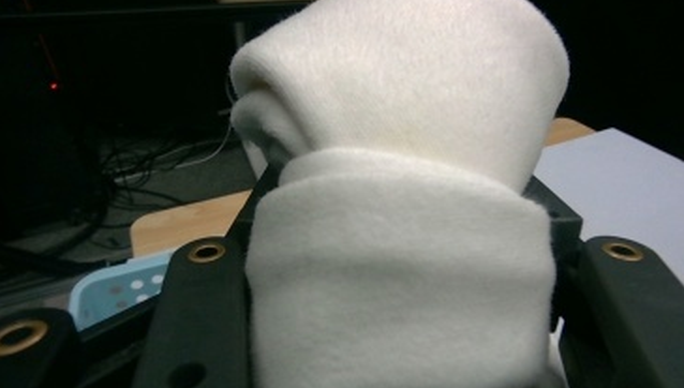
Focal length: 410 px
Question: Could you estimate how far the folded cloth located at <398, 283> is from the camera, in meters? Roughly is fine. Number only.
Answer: 0.06

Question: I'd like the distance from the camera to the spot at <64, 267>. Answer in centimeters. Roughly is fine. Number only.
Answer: 131

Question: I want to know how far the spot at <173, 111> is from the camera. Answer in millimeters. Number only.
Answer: 1986

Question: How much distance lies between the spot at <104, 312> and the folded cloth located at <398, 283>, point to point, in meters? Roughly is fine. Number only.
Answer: 0.33

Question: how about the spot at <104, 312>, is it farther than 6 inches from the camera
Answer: Yes

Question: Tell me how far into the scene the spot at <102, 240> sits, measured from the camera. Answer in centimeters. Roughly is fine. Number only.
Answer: 147

